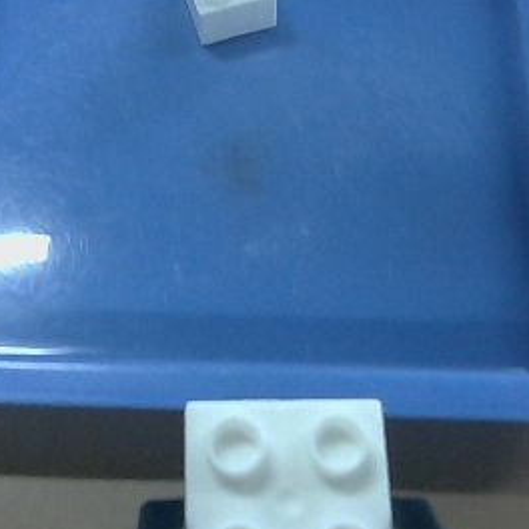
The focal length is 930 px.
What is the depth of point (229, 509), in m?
0.143
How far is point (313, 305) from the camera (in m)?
0.323
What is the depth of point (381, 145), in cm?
35.1
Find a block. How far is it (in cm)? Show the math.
Location: (285, 473)
Opposite edges: (185, 508), (389, 505)
Size in pixels = sqrt((389 - 185)^2 + (508 - 505)^2) = 204 px
Actual size ≈ 3.1 cm
Depth = focal length * actual size / size in pixels = 930 * 3.1 / 204 = 14.1 cm
